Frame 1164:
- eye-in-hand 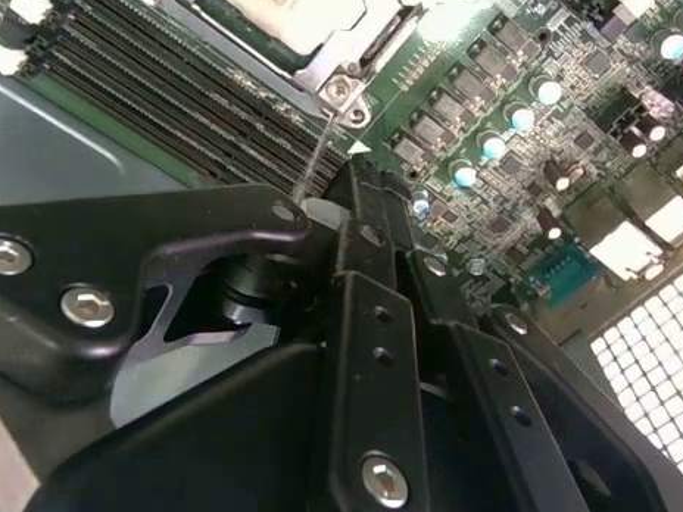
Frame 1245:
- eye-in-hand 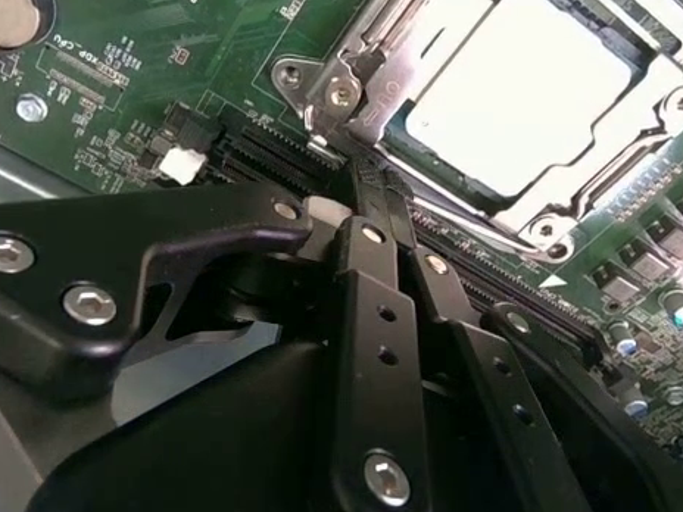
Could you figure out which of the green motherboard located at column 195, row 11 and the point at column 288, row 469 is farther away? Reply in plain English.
The more distant is the green motherboard located at column 195, row 11.
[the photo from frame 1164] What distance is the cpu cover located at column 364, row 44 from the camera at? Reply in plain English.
18.8 cm.
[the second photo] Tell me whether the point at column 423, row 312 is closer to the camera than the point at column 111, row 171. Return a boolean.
true
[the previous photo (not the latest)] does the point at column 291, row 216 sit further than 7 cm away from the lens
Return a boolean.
true
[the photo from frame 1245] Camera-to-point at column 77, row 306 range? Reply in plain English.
It's roughly 6.8 cm from the lens.
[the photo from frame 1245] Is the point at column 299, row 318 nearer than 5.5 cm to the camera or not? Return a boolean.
false
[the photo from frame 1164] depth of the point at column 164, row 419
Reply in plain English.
It's 6.6 cm away.
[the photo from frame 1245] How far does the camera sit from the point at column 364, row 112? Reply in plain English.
Approximately 14.2 cm.
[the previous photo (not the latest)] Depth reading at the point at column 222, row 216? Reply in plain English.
Close to 9.9 cm.
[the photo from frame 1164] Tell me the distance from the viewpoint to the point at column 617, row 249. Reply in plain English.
About 20.9 cm from the camera.
